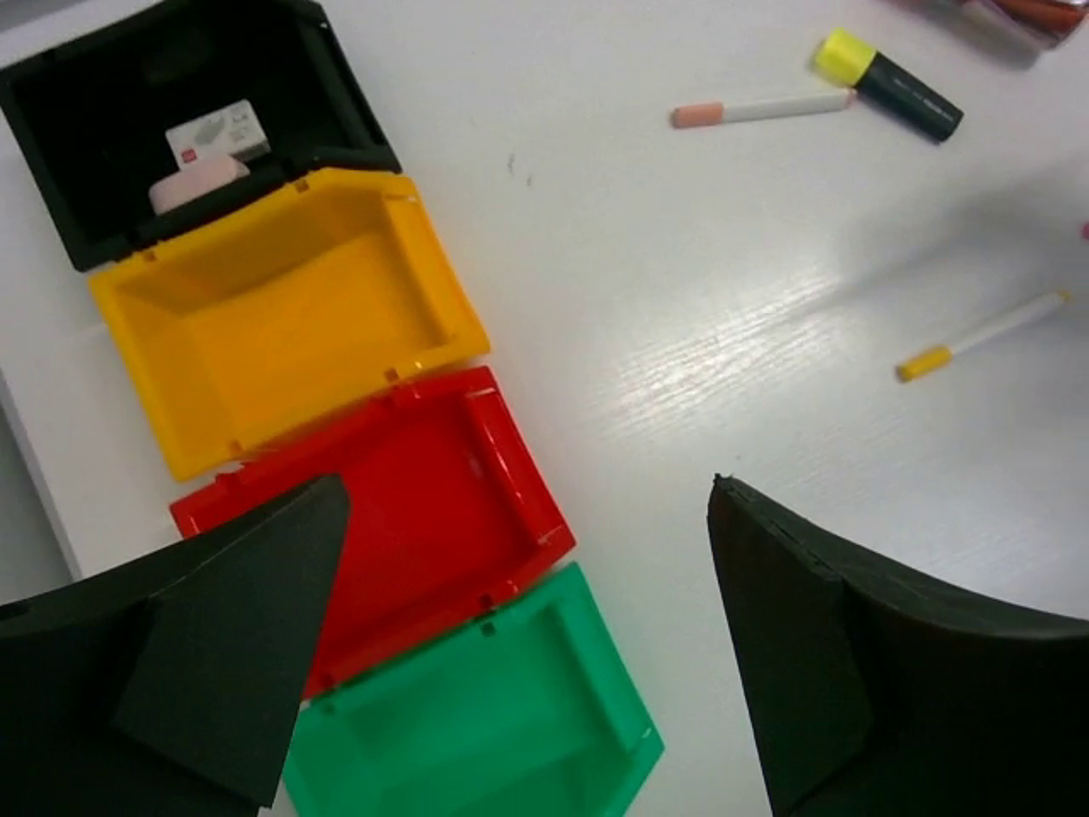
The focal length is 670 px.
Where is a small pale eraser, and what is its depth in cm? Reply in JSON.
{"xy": [215, 130], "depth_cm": 41.3}
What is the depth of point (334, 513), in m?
0.14
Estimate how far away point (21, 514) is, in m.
0.44
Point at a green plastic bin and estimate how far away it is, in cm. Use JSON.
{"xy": [496, 734], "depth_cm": 40.4}
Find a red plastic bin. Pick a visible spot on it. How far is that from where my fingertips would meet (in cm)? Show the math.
Where the fingertips would meet: at (520, 492), depth ≈ 14.9 cm
Red plastic bin: at (393, 545), depth ≈ 41.3 cm
Ahead = object depth - fingertip depth = 41.3 - 14.9 = 26.4 cm
Right of the fingertips ≈ -9.0 cm
Down from the fingertips ≈ 6.6 cm
Total distance = sqrt(ahead^2 + right^2 + down^2) = sqrt(26.4^2 + (-9.0)^2 + 6.6^2) = 28.7 cm
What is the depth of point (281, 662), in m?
0.12
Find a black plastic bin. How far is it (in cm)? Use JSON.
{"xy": [102, 102], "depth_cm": 39.3}
